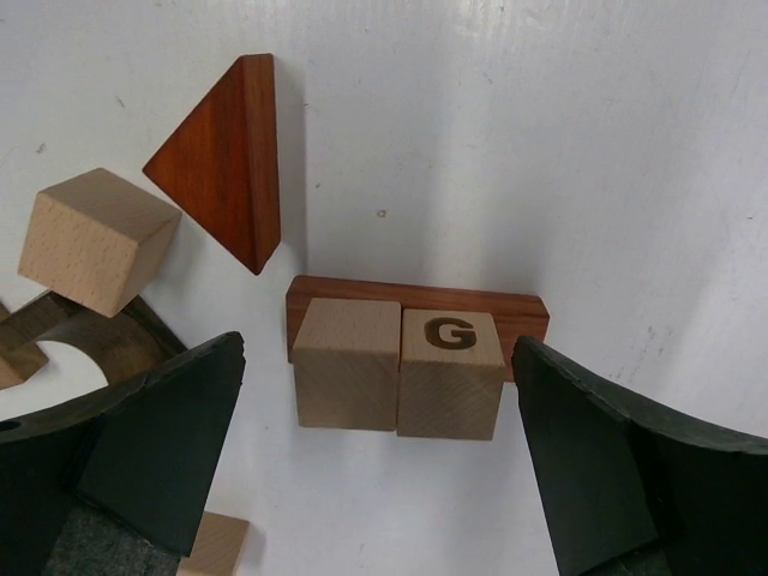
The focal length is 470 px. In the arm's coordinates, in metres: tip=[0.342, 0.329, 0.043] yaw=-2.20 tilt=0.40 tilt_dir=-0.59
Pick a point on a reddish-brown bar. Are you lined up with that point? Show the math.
Reddish-brown bar: at (414, 293)
Going straight down, the gripper lands at: (376, 344)
Error right in the image ≈ 0.012 m
Error up in the image ≈ 0.007 m
Image right, in the arm's axes = (cos(yaw), sin(yaw)) = (cos(-2.20), sin(-2.20)) = (-0.589, -0.808)
Image up, in the arm's axes = (-sin(yaw), cos(yaw)) = (0.808, -0.589)
Move = error right × image right + error up × image up = 0.012 × (-0.589, -0.808) + 0.007 × (0.808, -0.589) = (-0.001, -0.014) m
New position = tip + move = (0.342, 0.329) + (-0.001, -0.014) = (0.341, 0.315) m
Distance to move = √((-0.001)² + (-0.014)²) = 0.014 m
Lined up (within 0.02 m)? 0.014 < 0.02, so yes
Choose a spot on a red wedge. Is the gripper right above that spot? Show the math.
Red wedge: at (227, 156)
Going straight down, the gripper lands at: (376, 344)
Error right in the image ≈ -0.037 m
Error up in the image ≈ 0.058 m
Image right, in the arm's axes = (cos(yaw), sin(yaw)) = (cos(-2.20), sin(-2.20)) = (-0.589, -0.808)
Image up, in the arm's axes = (-sin(yaw), cos(yaw)) = (0.808, -0.589)
Move = error right × image right + error up × image up = -0.037 × (-0.589, -0.808) + 0.058 × (0.808, -0.589) = (0.069, -0.004) m
New position = tip + move = (0.342, 0.329) + (0.069, -0.004) = (0.411, 0.325) m
Distance to move = √(0.069² + (-0.004)²) = 0.069 m
Lined up (within 0.02 m)? 0.069 ≥ 0.02, so no
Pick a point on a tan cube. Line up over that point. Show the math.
Tan cube: at (96, 240)
Going straight down, the gripper lands at: (376, 344)
Error right in the image ≈ -0.079 m
Error up in the image ≈ 0.035 m
Image right, in the arm's axes = (cos(yaw), sin(yaw)) = (cos(-2.20), sin(-2.20)) = (-0.589, -0.808)
Image up, in the arm's axes = (-sin(yaw), cos(yaw)) = (0.808, -0.589)
Move = error right × image right + error up × image up = -0.079 × (-0.589, -0.808) + 0.035 × (0.808, -0.589) = (0.075, 0.043) m
New position = tip + move = (0.342, 0.329) + (0.075, 0.043) = (0.417, 0.372) m
Distance to move = √(0.075² + 0.043²) = 0.086 m
Lined up to begin with (within 0.02 m)? 0.086 ≥ 0.02, so no
